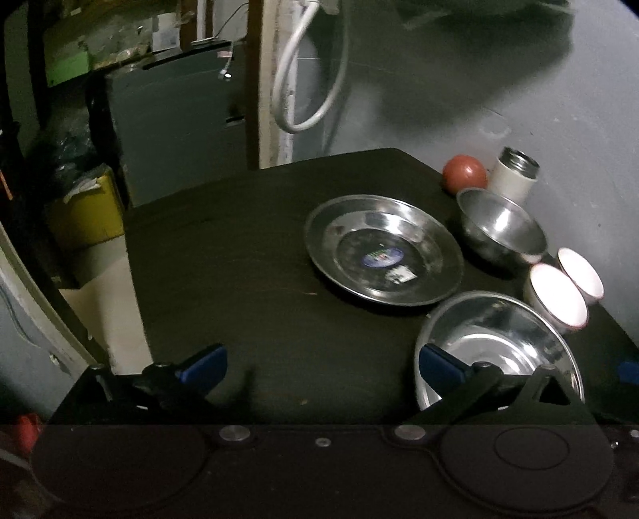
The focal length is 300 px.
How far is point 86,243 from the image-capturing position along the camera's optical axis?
1245 mm

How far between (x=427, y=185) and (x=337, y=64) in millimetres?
377

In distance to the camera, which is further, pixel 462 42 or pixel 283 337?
pixel 462 42

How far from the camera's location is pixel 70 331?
650mm

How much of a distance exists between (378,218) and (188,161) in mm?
865

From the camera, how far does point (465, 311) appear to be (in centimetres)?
22.5

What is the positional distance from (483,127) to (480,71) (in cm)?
9.4

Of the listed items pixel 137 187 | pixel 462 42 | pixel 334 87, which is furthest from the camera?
pixel 137 187

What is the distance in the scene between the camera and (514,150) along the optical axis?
32.7 centimetres

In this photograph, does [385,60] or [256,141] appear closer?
[385,60]

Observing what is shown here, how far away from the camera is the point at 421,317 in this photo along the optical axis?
9.84 inches

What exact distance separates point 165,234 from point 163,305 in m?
0.100

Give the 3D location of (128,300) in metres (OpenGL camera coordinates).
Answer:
(-0.856, -0.119, -1.116)

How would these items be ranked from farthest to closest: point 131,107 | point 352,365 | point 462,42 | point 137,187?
point 137,187
point 131,107
point 462,42
point 352,365

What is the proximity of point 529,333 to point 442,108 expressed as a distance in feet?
1.283

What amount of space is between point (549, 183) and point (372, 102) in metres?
0.385

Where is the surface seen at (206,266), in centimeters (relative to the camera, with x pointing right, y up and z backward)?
(-10.9, 0.7, -26.7)

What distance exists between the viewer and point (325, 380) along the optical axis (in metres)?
0.202

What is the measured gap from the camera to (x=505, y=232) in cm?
32.6

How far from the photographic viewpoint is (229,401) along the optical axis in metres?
0.182

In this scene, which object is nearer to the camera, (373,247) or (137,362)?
(373,247)

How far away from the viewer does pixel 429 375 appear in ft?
0.421

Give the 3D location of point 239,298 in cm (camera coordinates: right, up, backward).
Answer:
(-7.1, -2.2, -24.5)
